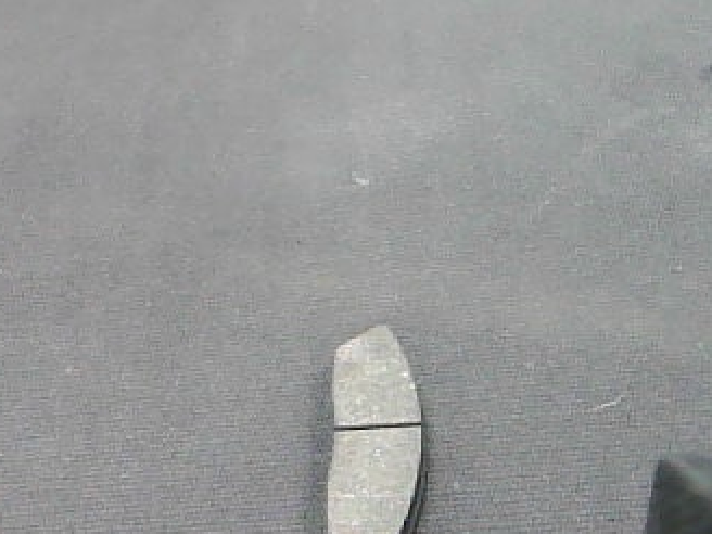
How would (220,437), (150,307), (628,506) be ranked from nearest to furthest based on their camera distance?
(628,506) < (220,437) < (150,307)

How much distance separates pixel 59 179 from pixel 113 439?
0.560 ft

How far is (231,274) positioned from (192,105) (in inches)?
5.22

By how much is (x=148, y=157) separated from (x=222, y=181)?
1.81 inches

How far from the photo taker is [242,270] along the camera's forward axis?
477 mm

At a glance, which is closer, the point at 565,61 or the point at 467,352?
the point at 467,352

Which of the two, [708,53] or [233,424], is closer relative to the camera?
[233,424]

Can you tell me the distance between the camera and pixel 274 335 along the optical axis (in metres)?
0.448

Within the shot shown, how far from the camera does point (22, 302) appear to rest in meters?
0.476

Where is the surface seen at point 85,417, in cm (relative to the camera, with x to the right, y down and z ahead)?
(-10.8, 6.1, 42.8)

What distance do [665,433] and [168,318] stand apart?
208mm

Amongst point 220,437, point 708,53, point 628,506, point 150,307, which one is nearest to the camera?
point 628,506

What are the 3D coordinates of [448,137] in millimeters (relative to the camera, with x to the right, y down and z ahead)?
(45, -63, 526)

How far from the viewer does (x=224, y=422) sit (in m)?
0.420

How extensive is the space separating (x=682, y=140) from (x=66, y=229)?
0.293 metres

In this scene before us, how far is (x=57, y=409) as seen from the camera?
17.02 inches

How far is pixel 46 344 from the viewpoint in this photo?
0.458m

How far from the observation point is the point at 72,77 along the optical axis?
0.599 meters

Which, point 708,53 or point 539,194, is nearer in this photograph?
point 539,194

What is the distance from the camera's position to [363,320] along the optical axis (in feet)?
1.473

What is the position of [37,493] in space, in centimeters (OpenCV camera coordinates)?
(-12.1, 8.6, 40.5)

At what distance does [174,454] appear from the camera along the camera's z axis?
41.1 centimetres

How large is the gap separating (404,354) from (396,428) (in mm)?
47
